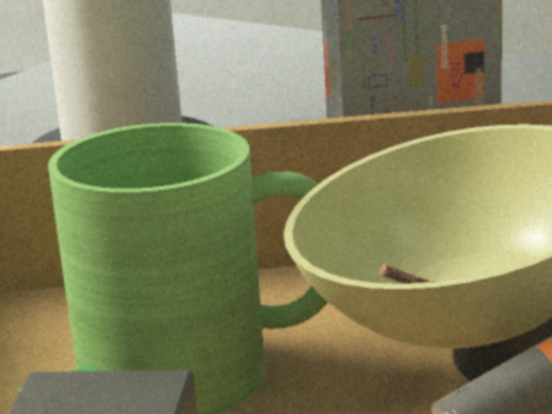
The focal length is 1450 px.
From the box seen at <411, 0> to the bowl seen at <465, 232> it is 189 millimeters.
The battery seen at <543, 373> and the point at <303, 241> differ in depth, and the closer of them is the battery seen at <543, 373>.
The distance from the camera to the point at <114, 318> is 563 millimeters.
